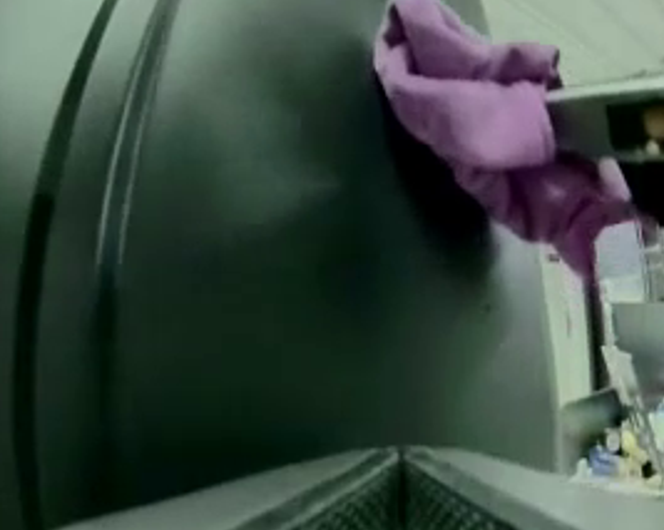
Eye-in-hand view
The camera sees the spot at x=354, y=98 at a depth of 17.1 centimetres.
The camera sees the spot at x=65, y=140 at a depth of 9.7 centimetres.
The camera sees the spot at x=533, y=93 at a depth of 15.1 centimetres.
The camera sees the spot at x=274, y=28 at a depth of 15.0 centimetres.
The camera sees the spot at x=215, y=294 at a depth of 11.7 centimetres.
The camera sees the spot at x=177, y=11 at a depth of 12.3 centimetres.
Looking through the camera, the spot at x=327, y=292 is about 14.2 centimetres away.
